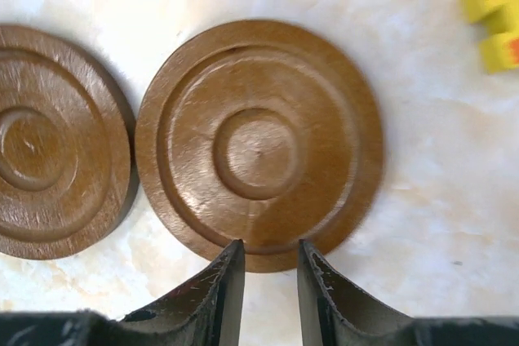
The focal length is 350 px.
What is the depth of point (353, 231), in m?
0.159
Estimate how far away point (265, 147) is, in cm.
15.6
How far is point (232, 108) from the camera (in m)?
0.152
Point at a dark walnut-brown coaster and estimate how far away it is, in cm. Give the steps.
Location: (36, 183)
Edges: (35, 30), (35, 258)
Apparent size = 258 - 30 = 228 px
True size ≈ 10.8 cm
Distance from the camera = focal length · true size / apparent size = 350 · 10.8 / 228 = 16.6 cm
